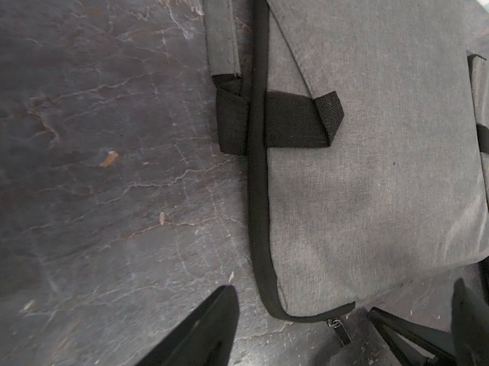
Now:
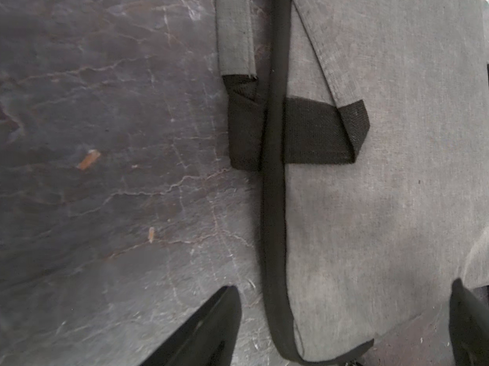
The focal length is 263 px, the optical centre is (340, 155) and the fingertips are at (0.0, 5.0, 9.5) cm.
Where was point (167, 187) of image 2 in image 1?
[172, 179]
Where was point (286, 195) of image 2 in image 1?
[268, 174]
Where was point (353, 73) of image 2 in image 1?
[327, 68]
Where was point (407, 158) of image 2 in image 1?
[380, 142]
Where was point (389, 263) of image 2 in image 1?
[367, 235]
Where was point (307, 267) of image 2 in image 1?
[288, 235]
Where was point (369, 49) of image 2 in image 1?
[341, 47]
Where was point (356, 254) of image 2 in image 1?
[334, 227]
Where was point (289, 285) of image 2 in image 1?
[273, 249]
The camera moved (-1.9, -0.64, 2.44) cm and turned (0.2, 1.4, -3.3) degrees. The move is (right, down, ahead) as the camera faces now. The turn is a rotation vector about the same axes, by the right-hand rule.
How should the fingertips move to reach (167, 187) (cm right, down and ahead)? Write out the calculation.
Same point in image 1: (172, 179)
Lens distortion: small
Without the rotation = (172, 179) rotated by (-0.2, -1.4, 3.3) degrees = (162, 170)
Parallax in y = 170 - 187 = -17 px
Pixels from centre = 170 - 155 = 15 px
Depth = (focal length * move down - pixels from centre * move ahead) / parallax = (263 * (-0.64) - 15 * 2.44) / (-17) = (-168.32 - 36.6) / (-17) = -204.92 / (-17) = 12.1 cm
Right of the camera = (x - centre x) * depth / focal length = (167 - 340) * 12.1 / 263 = -8.0 cm
Down from the camera = (y - centre y) * depth / focal length = (187 - 155) * 12.1 / 263 = 1.5 cm
Offset = (right, down, depth) - fingertips = (-8.0, 1.5, 12.1) - (0.0, 5.0, 9.5) = (-8.0, -3.5, 2.6) cm
Between the fingers? no
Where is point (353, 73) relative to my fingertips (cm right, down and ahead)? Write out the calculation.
Same point in image 1: (327, 68)
Lens distortion: small
Without the rotation = (327, 68) rotated by (-0.2, -1.4, 3.3) degrees = (326, 68)
Parallax in x = 326 - 353 = -27 px
Pixels from centre = 326 - 340 = -14 px
Depth = (focal length * move right - pixels from centre * move ahead) / parallax = (263 * (-1.9) - (-14) * 2.44) / (-27) = (-499.7 - (-34.16)) / (-27) = -465.54 / (-27) = 17.2 cm
Right of the camera ~ 0.9 cm
Down from the camera ~ -5.1 cm
Offset = (right, down, depth) - fingertips = (0.9, -5.1, 17.2) - (0.0, 5.0, 9.5) = (0.9, -10.1, 7.7) cm
Between the fingers? no
